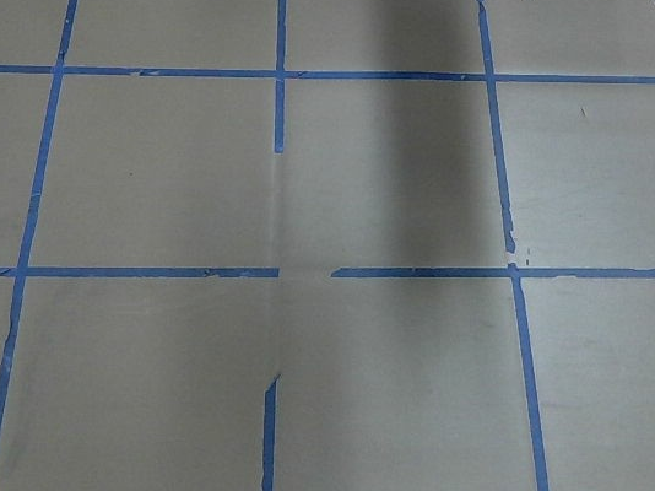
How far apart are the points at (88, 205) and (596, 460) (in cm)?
55.1
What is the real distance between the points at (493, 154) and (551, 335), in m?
0.21
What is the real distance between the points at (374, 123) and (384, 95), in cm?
3.9
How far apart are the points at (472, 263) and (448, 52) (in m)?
0.26
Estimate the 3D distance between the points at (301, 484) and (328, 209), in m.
0.27
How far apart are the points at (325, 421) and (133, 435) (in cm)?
17.4
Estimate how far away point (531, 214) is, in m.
0.90
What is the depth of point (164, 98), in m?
0.95
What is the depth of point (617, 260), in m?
0.87
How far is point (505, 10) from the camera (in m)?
1.03
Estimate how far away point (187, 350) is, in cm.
80.9
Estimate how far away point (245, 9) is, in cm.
101.6
